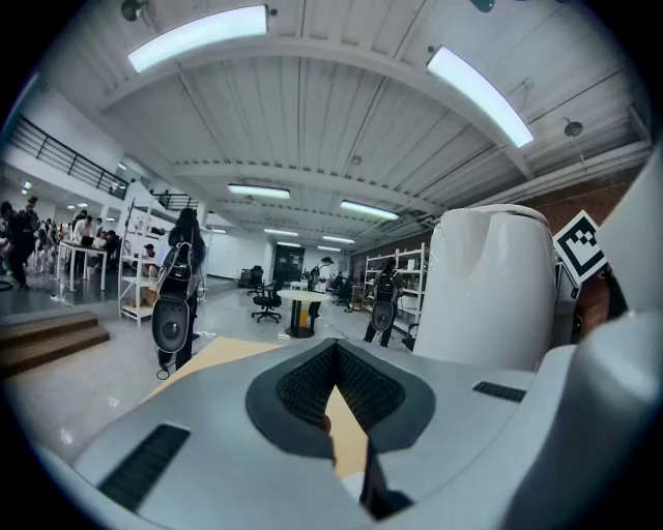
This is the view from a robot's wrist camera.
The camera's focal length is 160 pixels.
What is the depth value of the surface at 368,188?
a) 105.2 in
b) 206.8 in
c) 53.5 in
a)
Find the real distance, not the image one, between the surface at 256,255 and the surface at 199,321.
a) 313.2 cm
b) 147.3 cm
a)
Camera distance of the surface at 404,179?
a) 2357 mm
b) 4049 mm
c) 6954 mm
a)
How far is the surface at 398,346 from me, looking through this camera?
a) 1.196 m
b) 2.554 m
b)
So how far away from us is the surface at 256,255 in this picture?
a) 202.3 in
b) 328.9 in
a)
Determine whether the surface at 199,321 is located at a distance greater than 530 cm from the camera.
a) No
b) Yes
a)
